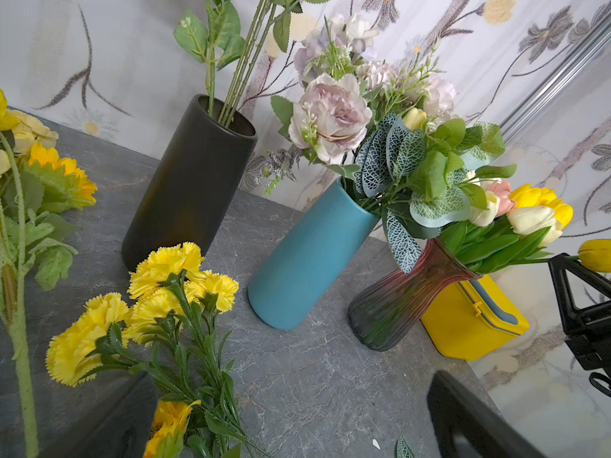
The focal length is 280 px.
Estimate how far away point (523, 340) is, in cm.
65.6
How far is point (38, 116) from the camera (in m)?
0.445
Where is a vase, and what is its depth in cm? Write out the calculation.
Location: (198, 173)
Endpoints: (153, 176), (226, 210)
Apparent size = √((226 - 153)² + (210 - 176)²) = 81 px
Actual size ≈ 8.0 cm
Depth = focal length · actual size / apparent size = 280 · 8.0 / 81 = 27.7 cm
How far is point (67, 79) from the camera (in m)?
0.436
